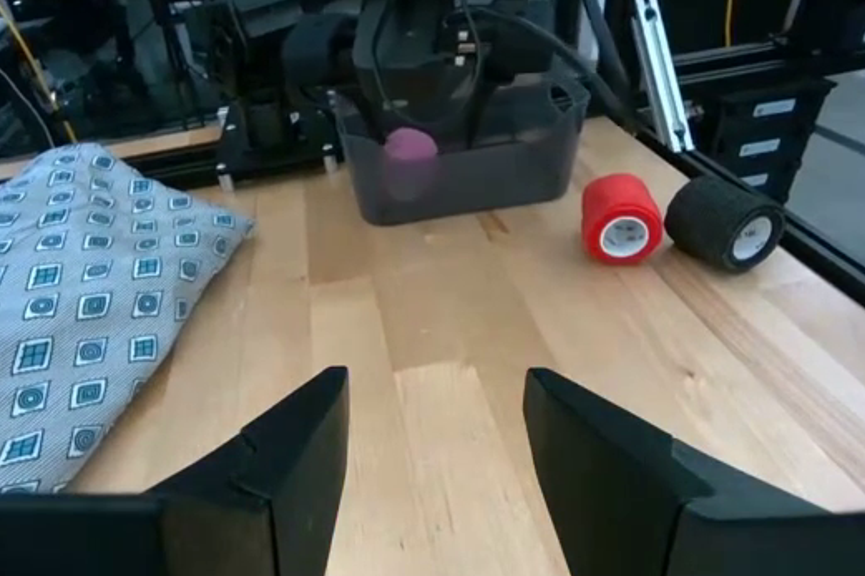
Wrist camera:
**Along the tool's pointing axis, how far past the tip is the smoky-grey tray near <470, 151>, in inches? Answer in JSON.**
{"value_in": 13.6}

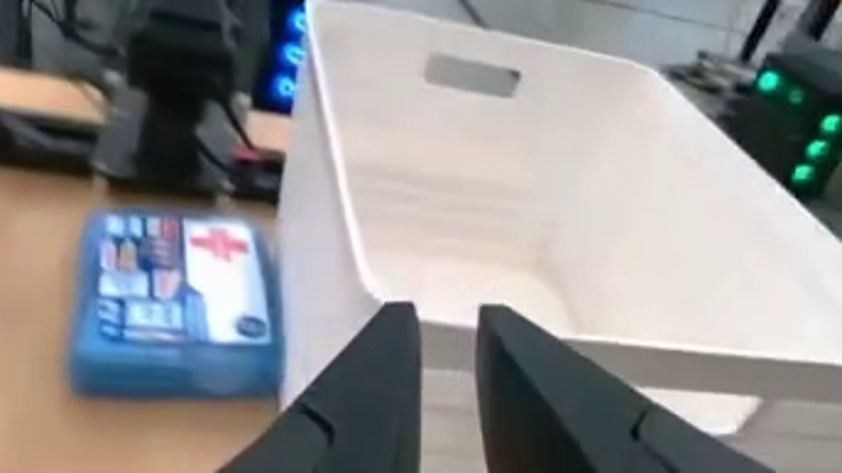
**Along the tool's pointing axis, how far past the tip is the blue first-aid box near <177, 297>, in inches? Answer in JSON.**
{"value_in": 14.8}

